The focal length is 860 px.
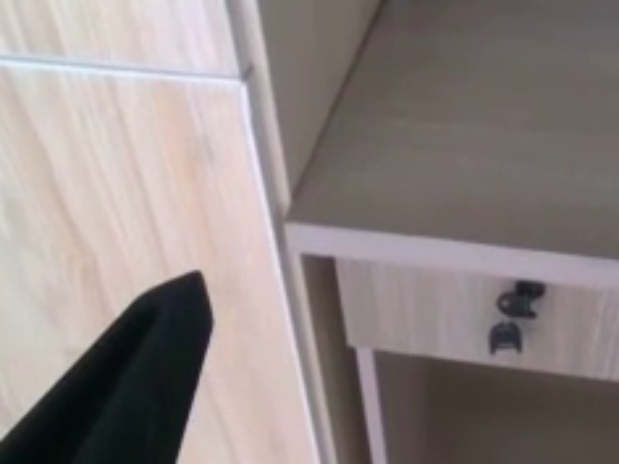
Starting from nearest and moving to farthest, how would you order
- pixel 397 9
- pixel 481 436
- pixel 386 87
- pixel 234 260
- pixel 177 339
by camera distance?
pixel 177 339, pixel 234 260, pixel 386 87, pixel 397 9, pixel 481 436

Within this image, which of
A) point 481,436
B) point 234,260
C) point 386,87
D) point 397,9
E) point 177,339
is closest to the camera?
point 177,339

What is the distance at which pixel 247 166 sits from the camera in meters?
0.536

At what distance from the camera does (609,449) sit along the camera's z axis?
96.0cm

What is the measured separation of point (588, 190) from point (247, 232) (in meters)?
0.224

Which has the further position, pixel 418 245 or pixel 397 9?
pixel 397 9

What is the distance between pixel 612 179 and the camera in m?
0.559

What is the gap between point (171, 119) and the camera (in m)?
0.527

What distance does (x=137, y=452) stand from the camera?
4.15 inches

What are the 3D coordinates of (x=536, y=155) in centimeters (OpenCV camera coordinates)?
(15.6, -5.2, 58.5)

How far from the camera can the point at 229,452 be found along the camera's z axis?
0.758m

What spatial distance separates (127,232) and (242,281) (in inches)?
3.19

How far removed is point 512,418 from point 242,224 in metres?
0.569

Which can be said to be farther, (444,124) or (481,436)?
(481,436)

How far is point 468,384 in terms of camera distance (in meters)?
1.048

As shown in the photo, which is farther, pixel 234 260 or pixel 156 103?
pixel 234 260

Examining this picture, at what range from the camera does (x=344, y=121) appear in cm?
63.4

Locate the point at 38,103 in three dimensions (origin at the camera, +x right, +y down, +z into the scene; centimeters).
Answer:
(-15.5, -7.3, 54.7)

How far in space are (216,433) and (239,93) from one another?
1.146ft

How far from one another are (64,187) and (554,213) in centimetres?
31.4

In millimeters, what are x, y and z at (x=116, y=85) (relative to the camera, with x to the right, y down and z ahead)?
(-105, -81, 522)

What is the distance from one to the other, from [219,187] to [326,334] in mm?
162

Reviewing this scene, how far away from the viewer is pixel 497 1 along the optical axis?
2.389 ft
